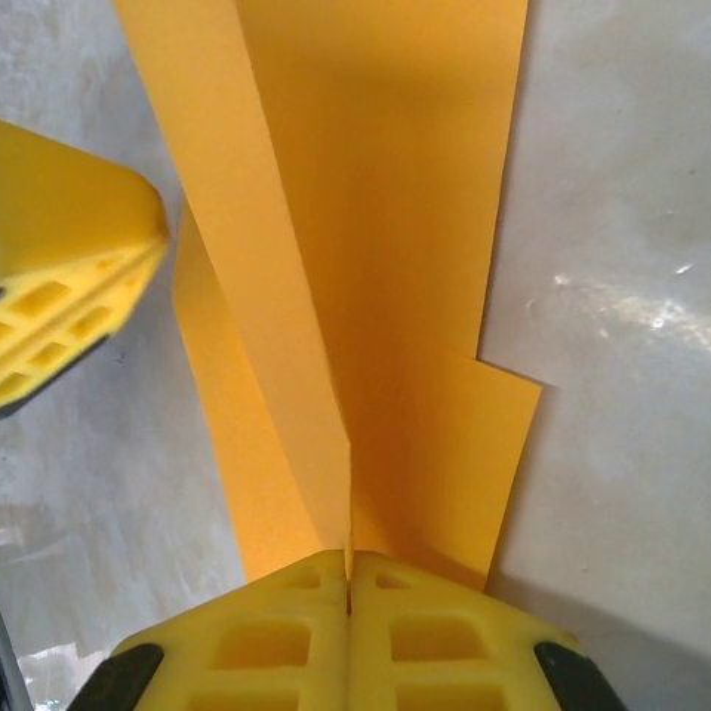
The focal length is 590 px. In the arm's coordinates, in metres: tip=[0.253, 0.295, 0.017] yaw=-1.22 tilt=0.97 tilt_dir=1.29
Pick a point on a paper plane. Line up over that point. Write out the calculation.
Paper plane: at (387, 222)
Spot straight below the gripper: (383, 571)
Error right in the image ≈ 0.004 m
Error up in the image ≈ 0.058 m
Image right, in the arm's axes = (cos(yaw), sin(yaw)) = (cos(-1.22), sin(-1.22)) = (0.344, -0.939)
Image up, in the arm's axes = (-sin(yaw), cos(yaw)) = (0.939, 0.344)
Move = error right * image right + error up * image up = 0.004 * (0.344, -0.939) + 0.058 * (0.939, 0.344) = (0.056, 0.016) m
Target = tip + move = (0.253, 0.295) + (0.056, 0.016) = (0.309, 0.311) m
Length of the move = sqrt(0.056^2 + 0.016^2) = 0.058 m
Already lined up (within 0.02 m)? 0.058 >= 0.02, so no
